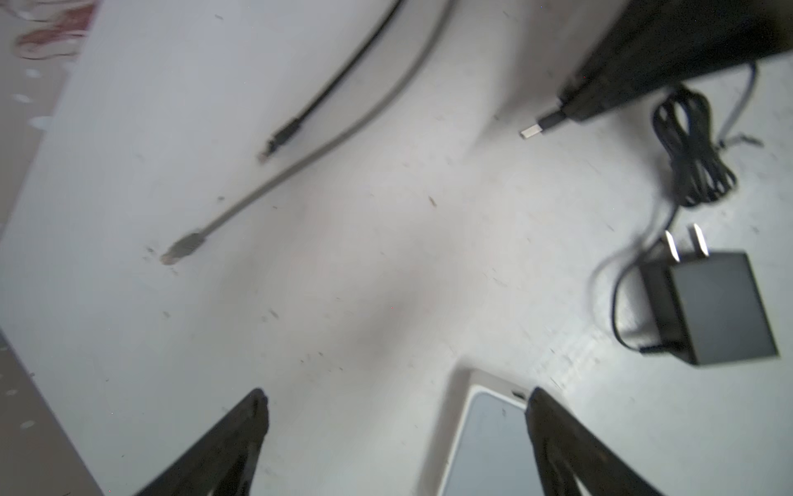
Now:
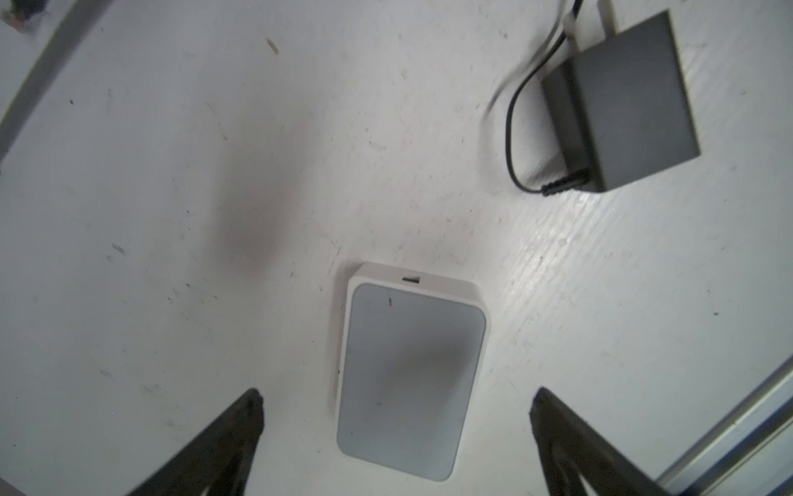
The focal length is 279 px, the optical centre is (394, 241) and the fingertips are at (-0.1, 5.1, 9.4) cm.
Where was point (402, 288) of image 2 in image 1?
[515, 403]
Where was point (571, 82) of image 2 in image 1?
[668, 278]
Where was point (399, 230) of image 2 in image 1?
[508, 349]
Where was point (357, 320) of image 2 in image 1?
[473, 422]
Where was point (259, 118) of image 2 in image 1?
[411, 245]
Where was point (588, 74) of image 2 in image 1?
[682, 277]
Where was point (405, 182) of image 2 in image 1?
[519, 313]
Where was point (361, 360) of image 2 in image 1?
[469, 457]
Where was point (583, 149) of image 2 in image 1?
[677, 327]
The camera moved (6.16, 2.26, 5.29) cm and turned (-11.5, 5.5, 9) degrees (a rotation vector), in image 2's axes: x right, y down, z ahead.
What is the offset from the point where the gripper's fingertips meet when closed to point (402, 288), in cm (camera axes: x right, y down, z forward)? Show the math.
Same point in image 1: (515, 403)
Lens distortion: small
With the camera's turn undone = (515, 403) rotated by (11.5, -5.5, -9) degrees = (493, 315)
Parallax in x = 493 - 402 = 91 px
Pixels from centre = 493 - 394 = 99 px
Depth = (focal length · move right - pixels from centre · move ahead) / parallax = (279 · 6.16 - 99 · 5.29) / 91 = (1718.64 - 523.71) / 91 = 1194.93 / 91 = 13.1 cm
Right of the camera = (x - centre x) · depth / focal length = (402 - 394) · 13.1 / 279 = 0.4 cm
Down from the camera = (y - centre y) · depth / focal length = (288 - 241) · 13.1 / 279 = 2.2 cm
Offset = (right, down, depth) - fingertips = (0.4, 2.2, 13.1) - (-0.1, 5.1, 9.4) = (0.5, -2.9, 3.7) cm
Between the fingers? no
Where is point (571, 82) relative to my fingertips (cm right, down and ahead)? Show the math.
Same point in image 1: (668, 278)
Lens distortion: small, but non-square pixels can throw off triangulation
Depth ≈ 10.2 cm
Right of the camera ≈ 6.5 cm
Down from the camera ≈ -5.5 cm
Offset = (right, down, depth) - fingertips = (6.5, -5.5, 10.2) - (-0.1, 5.1, 9.4) = (6.6, -10.6, 0.8) cm
Between the fingers? no
